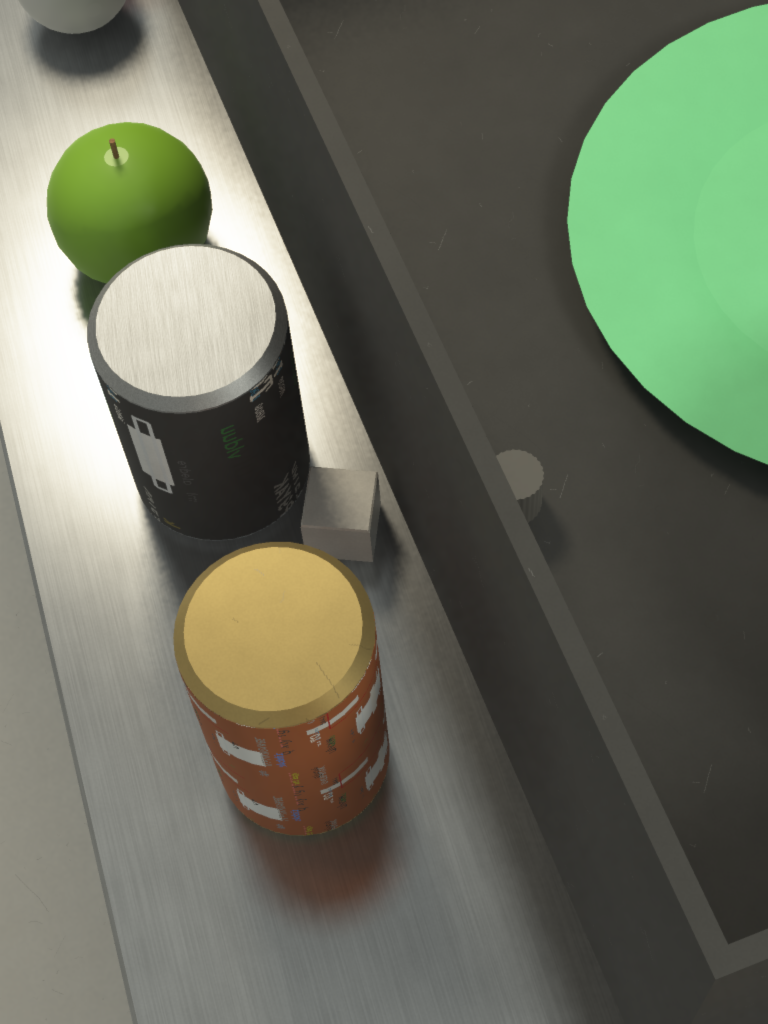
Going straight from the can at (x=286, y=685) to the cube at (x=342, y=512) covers 14.7 cm.
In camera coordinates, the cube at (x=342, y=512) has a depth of 68.4 cm.
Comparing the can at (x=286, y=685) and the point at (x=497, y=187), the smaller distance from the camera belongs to the can at (x=286, y=685).
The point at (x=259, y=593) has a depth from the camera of 56.4 cm.
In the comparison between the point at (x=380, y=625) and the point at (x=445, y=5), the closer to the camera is the point at (x=380, y=625).
